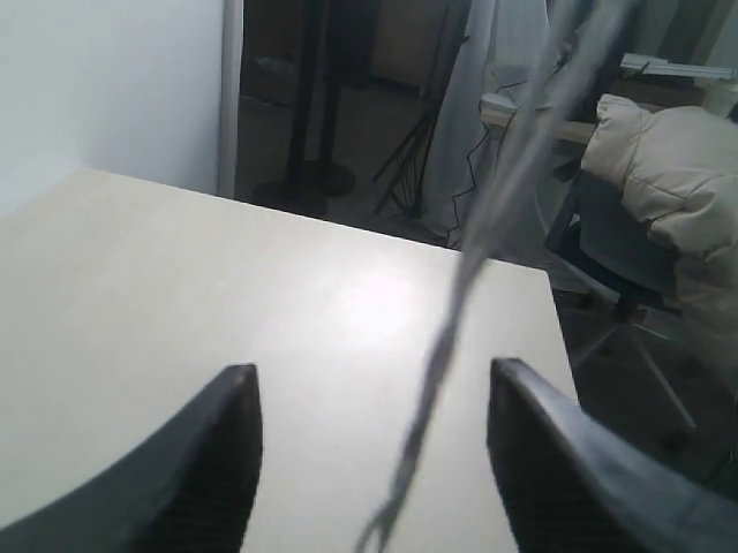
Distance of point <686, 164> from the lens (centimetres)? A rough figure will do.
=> Its depth is about 117 centimetres.
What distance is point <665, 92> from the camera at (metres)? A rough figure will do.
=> Roughly 1.61 metres.
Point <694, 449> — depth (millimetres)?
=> Around 1559 millimetres.
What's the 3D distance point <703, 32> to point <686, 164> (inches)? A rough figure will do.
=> Estimated: 50 inches.
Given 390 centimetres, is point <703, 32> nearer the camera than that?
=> Yes.
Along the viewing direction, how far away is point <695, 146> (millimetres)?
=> Roughly 1199 millimetres.
